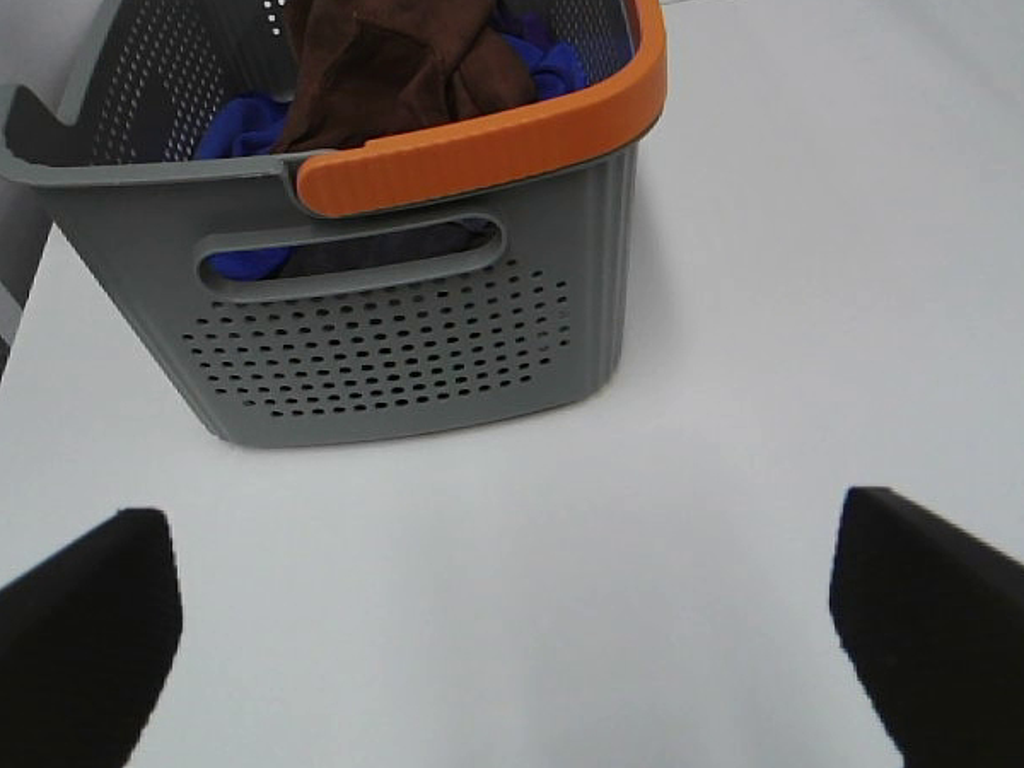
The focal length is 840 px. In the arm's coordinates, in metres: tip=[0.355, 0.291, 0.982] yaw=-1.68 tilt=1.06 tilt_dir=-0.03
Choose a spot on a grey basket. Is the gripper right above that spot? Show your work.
Grey basket: at (504, 330)
Spot straight below the gripper: below the picture
Gap right in the picture ≈ -0.015 m
Gap up in the picture ≈ 0.192 m
Picture right, in the arm's axes = (cos(yaw), sin(yaw)) = (cos(-1.68), sin(-1.68)) = (-0.109, -0.994)
Picture up, in the arm's axes = (-sin(yaw), cos(yaw)) = (0.994, -0.109)
Move = gap right * picture right + gap up * picture up = -0.015 * (-0.109, -0.994) + 0.192 * (0.994, -0.109) = (0.192, -0.006) m
Goal = tip + move = (0.355, 0.291) + (0.192, -0.006) = (0.547, 0.285) m
Distance to move = sqrt(0.192^2 + (-0.006)^2) = 0.192 m
Lined up (within 0.02 m)? 0.192 >= 0.02, so no
